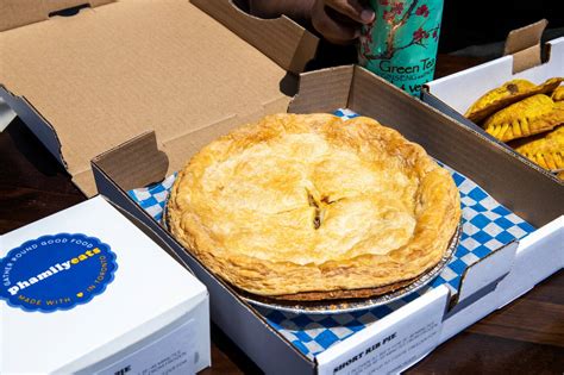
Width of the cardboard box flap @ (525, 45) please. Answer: 3.4 centimetres.
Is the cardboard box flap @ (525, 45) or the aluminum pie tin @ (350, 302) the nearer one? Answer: The aluminum pie tin.
